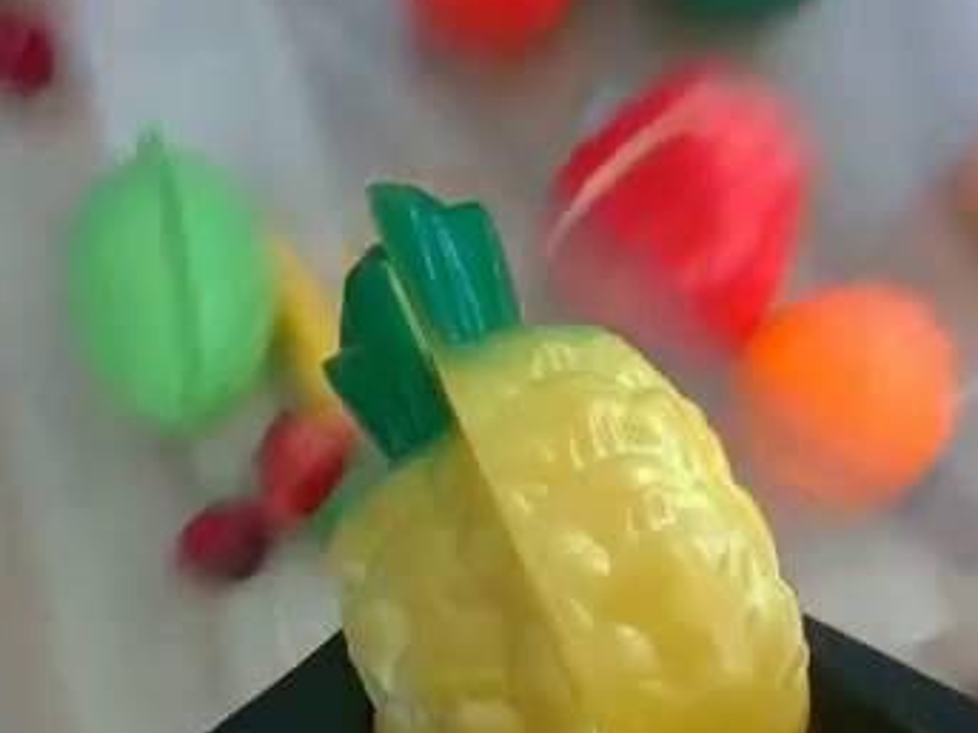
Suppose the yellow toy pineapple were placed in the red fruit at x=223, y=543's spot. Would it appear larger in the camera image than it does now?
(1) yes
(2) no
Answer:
2
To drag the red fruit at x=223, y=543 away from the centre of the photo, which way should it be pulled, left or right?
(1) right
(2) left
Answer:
2
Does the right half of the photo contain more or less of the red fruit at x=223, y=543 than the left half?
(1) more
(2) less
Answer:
2
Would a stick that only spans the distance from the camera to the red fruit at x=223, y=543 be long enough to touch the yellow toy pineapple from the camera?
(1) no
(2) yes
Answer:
2
